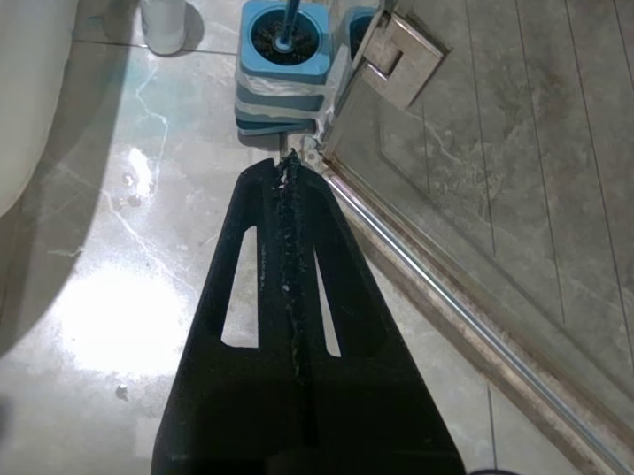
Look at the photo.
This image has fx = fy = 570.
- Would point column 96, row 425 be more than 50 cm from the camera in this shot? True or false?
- True.
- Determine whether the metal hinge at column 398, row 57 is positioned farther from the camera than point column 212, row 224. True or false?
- False.
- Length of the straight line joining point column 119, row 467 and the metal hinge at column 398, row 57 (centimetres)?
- Approx. 52 cm.
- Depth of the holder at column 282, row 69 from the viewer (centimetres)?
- Approx. 62 cm.
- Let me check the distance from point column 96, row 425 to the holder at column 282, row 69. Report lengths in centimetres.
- Approx. 45 cm.
